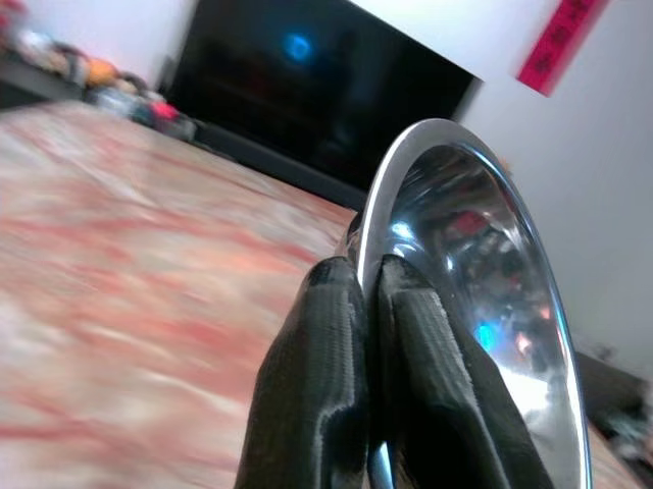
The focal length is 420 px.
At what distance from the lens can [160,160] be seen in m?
0.731

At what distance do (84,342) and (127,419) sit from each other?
0.238 feet

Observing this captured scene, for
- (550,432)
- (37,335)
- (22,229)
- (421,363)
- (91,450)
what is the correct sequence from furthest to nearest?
1. (22,229)
2. (37,335)
3. (91,450)
4. (550,432)
5. (421,363)

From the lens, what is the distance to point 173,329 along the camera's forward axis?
351mm

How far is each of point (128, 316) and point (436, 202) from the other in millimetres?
278

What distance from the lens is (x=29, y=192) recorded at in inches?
17.16

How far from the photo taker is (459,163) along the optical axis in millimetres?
166

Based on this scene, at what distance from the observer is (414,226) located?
0.175 metres

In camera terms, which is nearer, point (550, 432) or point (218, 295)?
point (550, 432)

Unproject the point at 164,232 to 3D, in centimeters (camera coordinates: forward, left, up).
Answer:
(48.7, 19.5, 1.6)

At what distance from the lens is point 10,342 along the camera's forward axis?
270 mm

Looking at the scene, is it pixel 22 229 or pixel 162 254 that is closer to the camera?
pixel 22 229

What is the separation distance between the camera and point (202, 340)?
35.4cm

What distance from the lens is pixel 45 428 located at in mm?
232

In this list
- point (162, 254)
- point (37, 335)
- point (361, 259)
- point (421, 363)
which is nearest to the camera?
point (421, 363)

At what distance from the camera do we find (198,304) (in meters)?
0.396

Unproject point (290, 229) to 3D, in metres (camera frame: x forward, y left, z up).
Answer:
(0.690, 0.067, 0.027)

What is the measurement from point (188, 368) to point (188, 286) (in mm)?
113

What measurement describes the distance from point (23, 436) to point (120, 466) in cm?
5.3

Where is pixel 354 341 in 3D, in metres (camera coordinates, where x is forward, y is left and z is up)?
(0.064, -0.004, -0.015)

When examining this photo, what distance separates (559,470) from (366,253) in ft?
0.524

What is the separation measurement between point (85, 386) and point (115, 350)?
0.127ft

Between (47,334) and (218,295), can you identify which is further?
(218,295)
